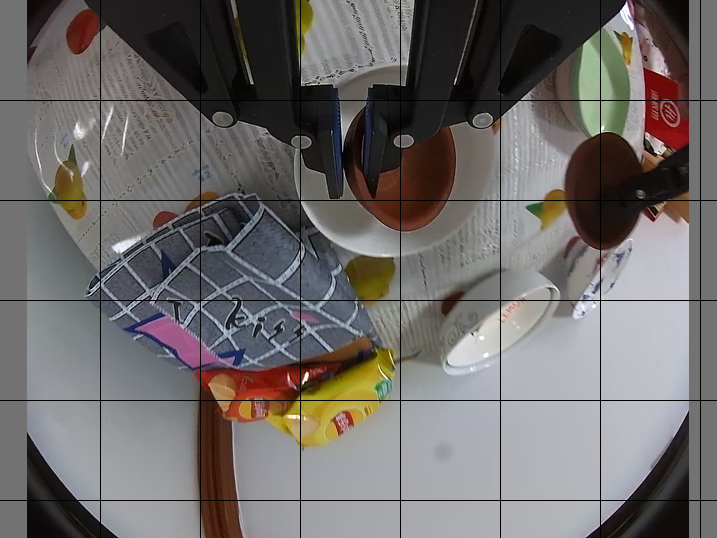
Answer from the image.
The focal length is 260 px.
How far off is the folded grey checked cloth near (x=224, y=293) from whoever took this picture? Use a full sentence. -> Measured from the camera, the folded grey checked cloth near (x=224, y=293) is 207 millimeters away.
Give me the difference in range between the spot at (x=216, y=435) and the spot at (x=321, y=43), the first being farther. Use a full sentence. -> The depth of the spot at (x=216, y=435) minus the depth of the spot at (x=321, y=43) comes out to 236 millimeters.
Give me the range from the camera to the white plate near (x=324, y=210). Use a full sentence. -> Seen from the camera, the white plate near (x=324, y=210) lies at a depth of 150 millimeters.
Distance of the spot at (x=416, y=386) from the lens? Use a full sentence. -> The estimated depth of the spot at (x=416, y=386) from the camera is 383 millimeters.
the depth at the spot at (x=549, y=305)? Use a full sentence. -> Seen from the camera, the spot at (x=549, y=305) lies at a depth of 292 millimeters.
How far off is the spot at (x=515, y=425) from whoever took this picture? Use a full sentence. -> Along the camera's viewing axis, the spot at (x=515, y=425) is 272 millimeters out.
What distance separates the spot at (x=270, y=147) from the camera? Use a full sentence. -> From the lens, the spot at (x=270, y=147) is about 167 millimeters away.
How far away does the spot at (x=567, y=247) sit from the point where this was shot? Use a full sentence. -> From the lens, the spot at (x=567, y=247) is about 311 millimeters away.
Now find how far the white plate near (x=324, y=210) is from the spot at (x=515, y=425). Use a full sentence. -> distance from the spot at (x=515, y=425) to the white plate near (x=324, y=210) is roughly 417 millimeters
